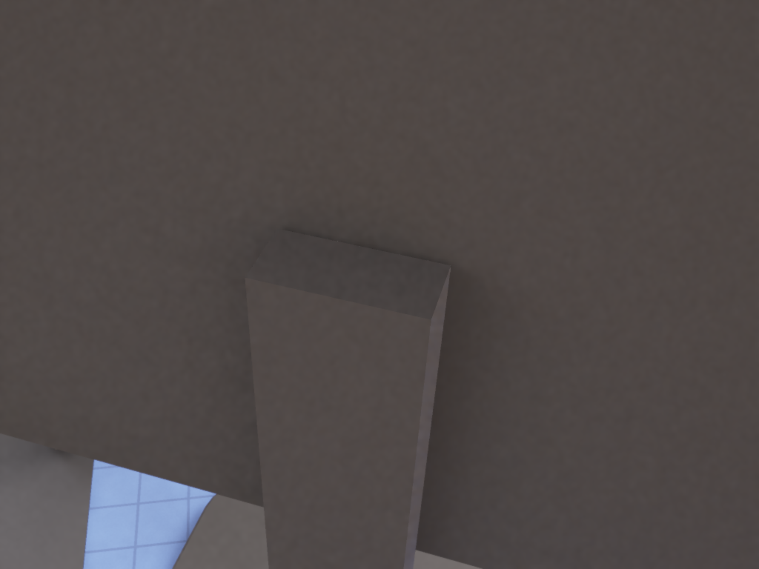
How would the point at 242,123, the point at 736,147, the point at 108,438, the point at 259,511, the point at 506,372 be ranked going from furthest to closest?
the point at 259,511, the point at 108,438, the point at 506,372, the point at 242,123, the point at 736,147

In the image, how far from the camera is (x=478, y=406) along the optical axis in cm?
28.5

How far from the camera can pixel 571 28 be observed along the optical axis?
0.20 meters

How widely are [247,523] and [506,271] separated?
11.97 inches

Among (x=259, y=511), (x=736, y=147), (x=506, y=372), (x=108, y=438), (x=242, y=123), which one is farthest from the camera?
(x=259, y=511)

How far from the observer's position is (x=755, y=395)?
248 mm

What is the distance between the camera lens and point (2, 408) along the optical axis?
37.3 centimetres

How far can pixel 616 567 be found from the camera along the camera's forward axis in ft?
1.05

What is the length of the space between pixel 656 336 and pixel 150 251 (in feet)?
0.54

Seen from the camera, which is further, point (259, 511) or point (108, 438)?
point (259, 511)

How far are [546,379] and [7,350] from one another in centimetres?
22.0

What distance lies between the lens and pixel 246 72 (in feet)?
0.75

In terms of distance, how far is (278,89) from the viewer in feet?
0.75

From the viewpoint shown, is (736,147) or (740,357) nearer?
(736,147)

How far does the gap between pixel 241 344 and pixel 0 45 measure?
123mm

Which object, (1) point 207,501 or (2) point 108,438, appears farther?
(1) point 207,501

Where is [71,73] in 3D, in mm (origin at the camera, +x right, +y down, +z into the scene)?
(-90, -62, 246)

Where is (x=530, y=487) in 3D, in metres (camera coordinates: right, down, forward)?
(0.055, 0.073, 0.304)

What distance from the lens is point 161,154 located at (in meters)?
0.26

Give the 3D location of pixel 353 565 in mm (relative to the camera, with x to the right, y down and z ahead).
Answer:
(-10, 108, 321)

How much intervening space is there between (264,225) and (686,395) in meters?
0.14

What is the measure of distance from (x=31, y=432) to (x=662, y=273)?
0.29 metres

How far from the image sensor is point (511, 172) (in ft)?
0.74
